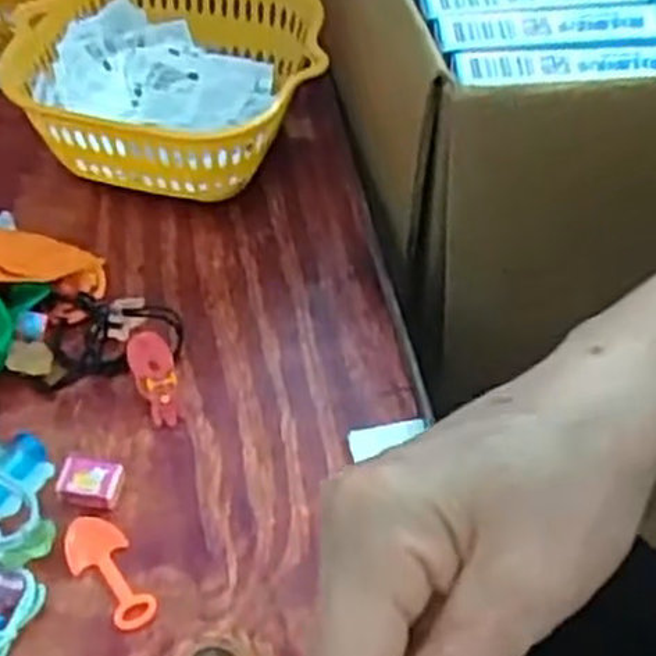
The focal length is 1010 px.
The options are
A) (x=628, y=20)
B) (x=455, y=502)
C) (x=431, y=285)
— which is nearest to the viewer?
(x=455, y=502)

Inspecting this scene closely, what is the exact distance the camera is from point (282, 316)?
44.6 cm

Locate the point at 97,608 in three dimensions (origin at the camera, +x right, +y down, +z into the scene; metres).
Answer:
(-0.081, 0.099, 0.354)

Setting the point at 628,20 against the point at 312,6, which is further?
the point at 312,6

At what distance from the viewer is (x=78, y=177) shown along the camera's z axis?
0.492 m

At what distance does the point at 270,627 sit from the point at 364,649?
131mm

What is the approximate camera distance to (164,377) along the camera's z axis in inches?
16.22

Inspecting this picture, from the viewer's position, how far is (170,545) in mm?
370

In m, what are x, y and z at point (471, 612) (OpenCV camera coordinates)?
(0.033, 0.065, 0.231)

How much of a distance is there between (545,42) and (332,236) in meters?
0.135

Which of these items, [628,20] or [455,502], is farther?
[628,20]

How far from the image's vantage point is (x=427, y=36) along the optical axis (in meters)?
0.403

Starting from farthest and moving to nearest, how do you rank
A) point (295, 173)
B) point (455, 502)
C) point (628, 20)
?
point (295, 173) > point (628, 20) > point (455, 502)

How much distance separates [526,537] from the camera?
0.231m

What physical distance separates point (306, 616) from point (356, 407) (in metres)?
0.094

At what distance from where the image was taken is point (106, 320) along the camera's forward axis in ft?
1.420

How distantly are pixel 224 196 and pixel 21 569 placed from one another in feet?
0.657

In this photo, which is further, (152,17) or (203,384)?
(152,17)

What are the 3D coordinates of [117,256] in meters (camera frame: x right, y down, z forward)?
(-0.098, -0.033, 0.468)

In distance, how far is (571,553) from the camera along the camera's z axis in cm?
23.4

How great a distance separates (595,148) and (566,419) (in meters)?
0.189

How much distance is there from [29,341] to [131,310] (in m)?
0.044

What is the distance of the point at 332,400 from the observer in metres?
0.416
